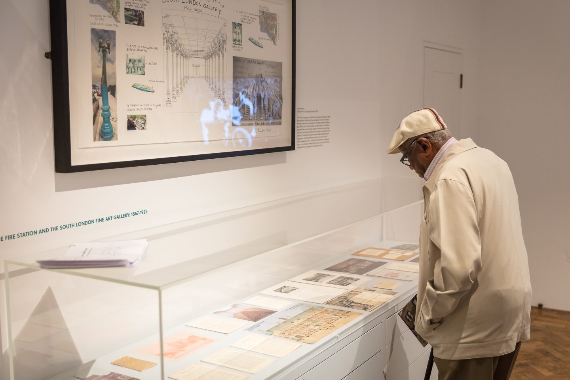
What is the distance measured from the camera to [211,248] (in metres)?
2.11

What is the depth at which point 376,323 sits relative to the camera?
8.95 ft

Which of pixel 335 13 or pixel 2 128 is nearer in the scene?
pixel 2 128

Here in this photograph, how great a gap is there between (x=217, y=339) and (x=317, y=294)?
0.84 meters

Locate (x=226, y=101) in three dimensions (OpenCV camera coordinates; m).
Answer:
(-0.30, -0.45, 2.96)

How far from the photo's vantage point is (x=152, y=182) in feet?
8.63

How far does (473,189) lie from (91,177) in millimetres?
1516

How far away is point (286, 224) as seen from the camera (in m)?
2.75

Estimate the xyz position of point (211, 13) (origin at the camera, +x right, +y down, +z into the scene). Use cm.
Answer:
(-36, -87, 283)

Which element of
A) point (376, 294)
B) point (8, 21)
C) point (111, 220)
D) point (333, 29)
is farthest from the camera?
point (333, 29)

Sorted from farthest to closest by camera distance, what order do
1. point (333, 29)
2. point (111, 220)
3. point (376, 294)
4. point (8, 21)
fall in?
1. point (333, 29)
2. point (376, 294)
3. point (111, 220)
4. point (8, 21)

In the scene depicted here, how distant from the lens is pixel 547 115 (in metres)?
5.96

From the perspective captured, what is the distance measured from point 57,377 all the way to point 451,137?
5.94 feet

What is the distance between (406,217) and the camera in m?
3.66

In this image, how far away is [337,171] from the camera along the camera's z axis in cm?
403

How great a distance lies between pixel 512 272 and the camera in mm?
2248

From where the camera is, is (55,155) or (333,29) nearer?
(55,155)

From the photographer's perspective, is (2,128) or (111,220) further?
(111,220)

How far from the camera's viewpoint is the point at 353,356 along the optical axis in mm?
2547

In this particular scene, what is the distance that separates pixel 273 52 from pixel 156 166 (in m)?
1.08

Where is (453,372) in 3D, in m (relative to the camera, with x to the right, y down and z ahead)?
(0.70, 0.76, 2.39)

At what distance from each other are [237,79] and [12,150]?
4.18 feet

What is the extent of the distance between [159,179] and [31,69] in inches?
30.1
